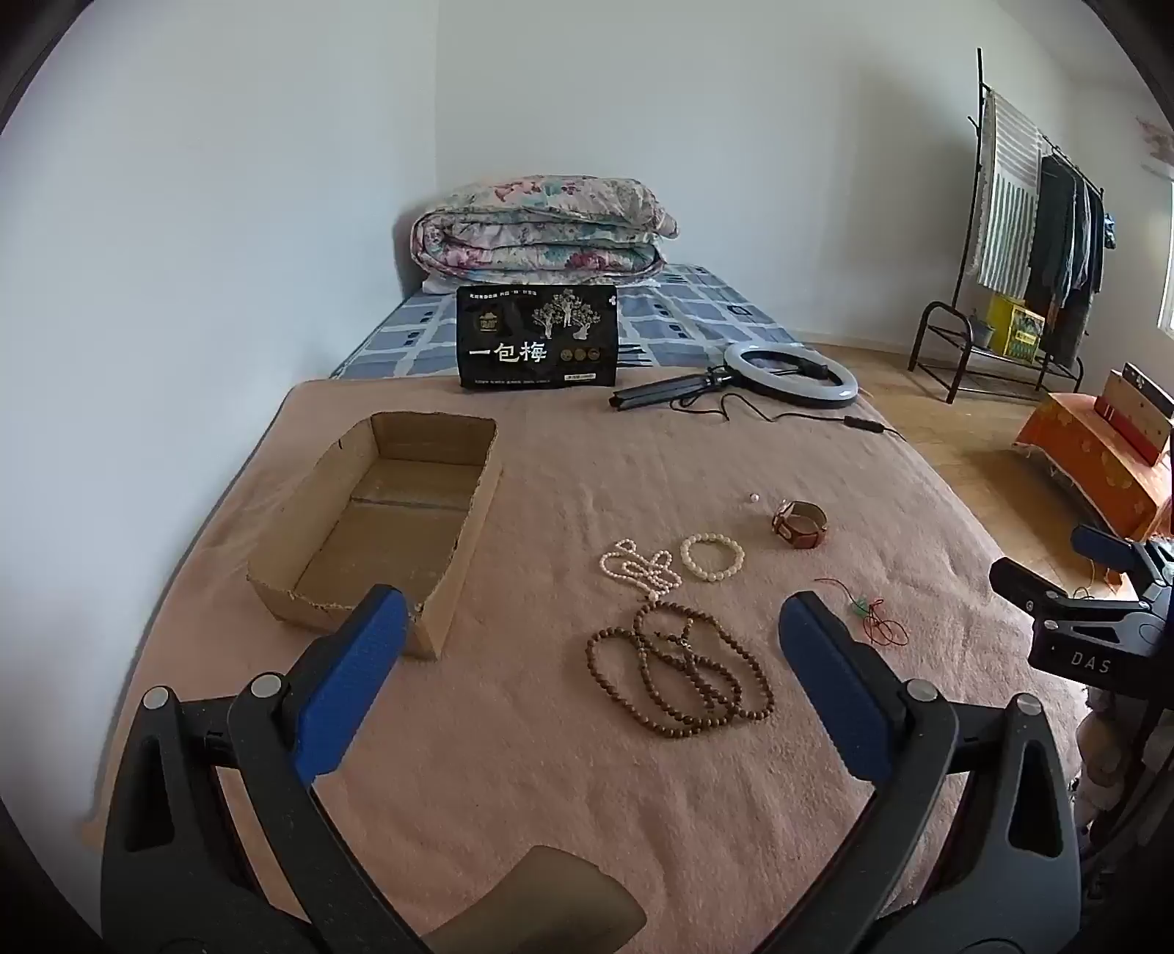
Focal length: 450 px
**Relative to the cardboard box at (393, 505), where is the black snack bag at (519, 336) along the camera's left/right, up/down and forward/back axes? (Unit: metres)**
Right 0.104 metres, up 0.227 metres, forward 0.192 metres.

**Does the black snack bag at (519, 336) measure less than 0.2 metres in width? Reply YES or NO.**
YES.

